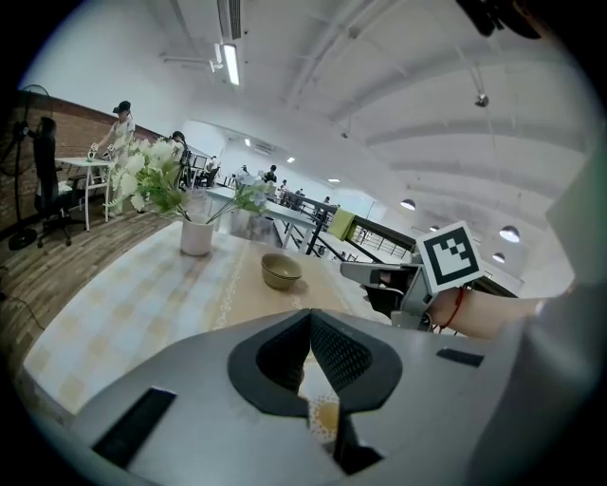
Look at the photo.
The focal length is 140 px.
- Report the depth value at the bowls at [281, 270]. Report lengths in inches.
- Looking through the camera, the bowls at [281, 270] is about 16.2 in away.
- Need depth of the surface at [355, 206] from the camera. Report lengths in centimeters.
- The surface at [355, 206] appears at a camera distance of 505.9 cm.
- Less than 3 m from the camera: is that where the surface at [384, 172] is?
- No
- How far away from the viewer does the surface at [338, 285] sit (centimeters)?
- Measured from the camera, the surface at [338, 285] is 49.3 cm away.
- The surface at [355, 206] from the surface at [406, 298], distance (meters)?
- Straight-line distance, the surface at [355, 206] to the surface at [406, 298]: 5.381 m.
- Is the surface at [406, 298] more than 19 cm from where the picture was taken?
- No
